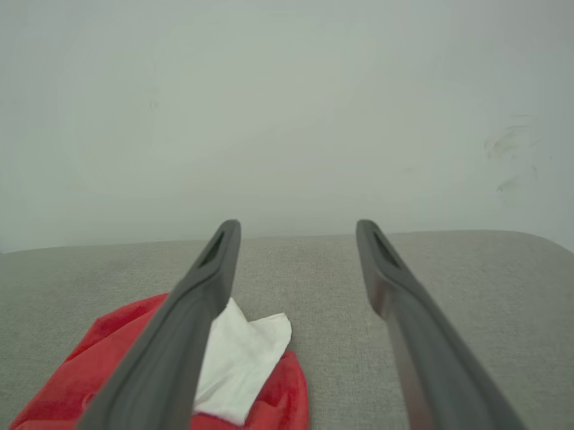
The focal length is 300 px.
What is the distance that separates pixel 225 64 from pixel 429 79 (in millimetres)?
412

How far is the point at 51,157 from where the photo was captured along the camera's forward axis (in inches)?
28.65

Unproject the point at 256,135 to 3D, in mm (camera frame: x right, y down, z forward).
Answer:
(-68, -176, 641)

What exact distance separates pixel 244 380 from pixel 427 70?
612 mm

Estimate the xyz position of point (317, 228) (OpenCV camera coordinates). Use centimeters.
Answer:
(7.3, 3.2, 70.5)

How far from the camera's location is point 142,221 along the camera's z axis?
762 millimetres

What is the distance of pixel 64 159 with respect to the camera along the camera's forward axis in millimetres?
725

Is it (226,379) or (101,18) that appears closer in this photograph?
(226,379)

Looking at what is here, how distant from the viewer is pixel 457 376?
56 millimetres

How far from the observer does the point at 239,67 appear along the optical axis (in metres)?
0.60

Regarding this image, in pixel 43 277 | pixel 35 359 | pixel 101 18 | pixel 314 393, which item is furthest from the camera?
pixel 101 18

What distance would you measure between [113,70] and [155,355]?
29.74 inches

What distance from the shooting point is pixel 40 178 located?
75.5 centimetres

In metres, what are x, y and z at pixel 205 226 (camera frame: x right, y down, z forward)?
(-0.205, 0.029, 0.740)

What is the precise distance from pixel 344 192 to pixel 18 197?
884 mm

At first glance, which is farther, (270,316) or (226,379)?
(270,316)

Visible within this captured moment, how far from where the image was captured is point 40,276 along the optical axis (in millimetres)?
470

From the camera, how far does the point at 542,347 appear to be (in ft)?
0.83

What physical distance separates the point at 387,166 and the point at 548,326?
0.42 m

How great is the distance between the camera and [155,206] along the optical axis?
0.74 metres

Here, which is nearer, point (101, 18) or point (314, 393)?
point (314, 393)

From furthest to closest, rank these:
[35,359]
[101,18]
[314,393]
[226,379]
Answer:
[101,18], [35,359], [314,393], [226,379]

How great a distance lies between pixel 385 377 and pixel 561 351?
16.7 centimetres
